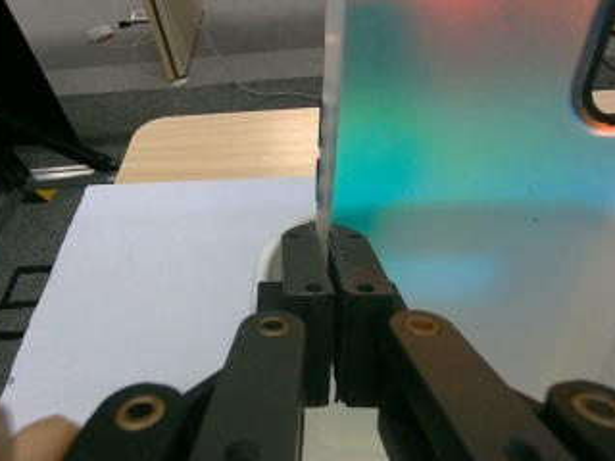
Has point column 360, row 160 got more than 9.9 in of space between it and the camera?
no
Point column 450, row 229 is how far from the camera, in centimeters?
roughly 11.7 cm
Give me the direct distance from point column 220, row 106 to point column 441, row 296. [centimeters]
roughly 145.8 cm
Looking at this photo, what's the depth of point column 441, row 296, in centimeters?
roughly 14.0 cm
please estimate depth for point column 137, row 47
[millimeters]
roughly 1768 mm
